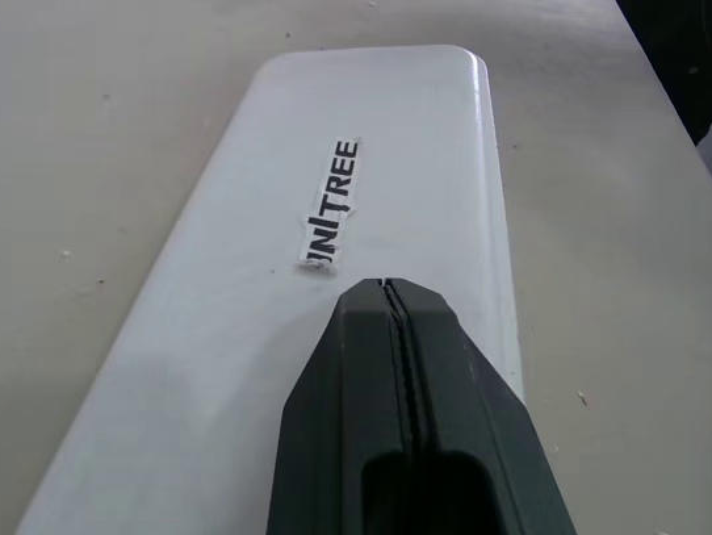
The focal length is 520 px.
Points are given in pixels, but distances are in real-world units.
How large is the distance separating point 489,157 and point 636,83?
0.162 metres

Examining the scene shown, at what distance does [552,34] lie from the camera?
0.273 m

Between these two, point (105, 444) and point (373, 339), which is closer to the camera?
point (373, 339)

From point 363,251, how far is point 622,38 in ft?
0.824

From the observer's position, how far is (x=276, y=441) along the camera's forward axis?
0.290 feet

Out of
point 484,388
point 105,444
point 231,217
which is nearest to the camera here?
point 484,388

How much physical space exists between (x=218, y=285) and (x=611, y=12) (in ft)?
0.993

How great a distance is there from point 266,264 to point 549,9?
265 millimetres

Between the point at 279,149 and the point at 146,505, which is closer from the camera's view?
the point at 146,505

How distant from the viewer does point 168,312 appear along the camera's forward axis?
0.109m

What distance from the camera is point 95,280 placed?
14.5cm

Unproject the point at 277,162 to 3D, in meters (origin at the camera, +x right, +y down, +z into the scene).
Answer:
(-0.021, -0.028, 0.137)

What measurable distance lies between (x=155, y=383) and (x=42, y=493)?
0.026 metres

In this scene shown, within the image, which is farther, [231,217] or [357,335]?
[231,217]

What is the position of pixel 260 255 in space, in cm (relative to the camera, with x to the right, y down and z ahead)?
(-2.1, -0.3, 11.6)

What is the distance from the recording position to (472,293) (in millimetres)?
106

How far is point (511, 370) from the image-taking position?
10.7cm

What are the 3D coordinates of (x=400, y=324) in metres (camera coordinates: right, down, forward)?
(0.006, 0.008, 0.074)

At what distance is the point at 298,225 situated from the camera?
0.396 feet

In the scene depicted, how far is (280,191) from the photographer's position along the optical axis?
0.130m

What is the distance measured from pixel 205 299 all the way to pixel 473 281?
0.185 ft

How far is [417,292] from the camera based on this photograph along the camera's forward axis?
84mm

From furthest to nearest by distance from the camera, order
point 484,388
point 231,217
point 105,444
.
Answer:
point 231,217
point 105,444
point 484,388
